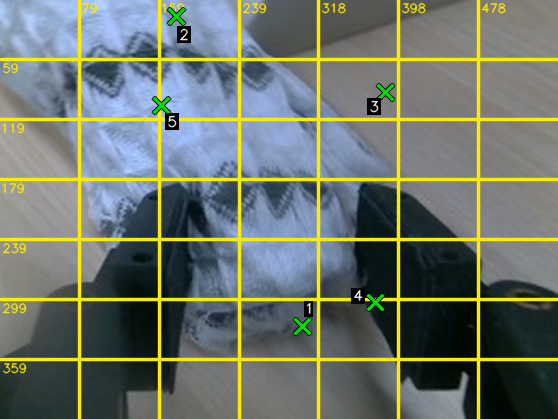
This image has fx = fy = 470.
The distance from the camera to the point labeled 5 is 3.8 in.
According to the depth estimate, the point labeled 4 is 3.6 in from the camera.
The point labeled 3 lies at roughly 5.6 in from the camera.
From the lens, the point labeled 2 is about 4.1 in away.
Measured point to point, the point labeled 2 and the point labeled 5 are 1.0 in apart.
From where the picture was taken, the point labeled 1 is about 4.4 in away.
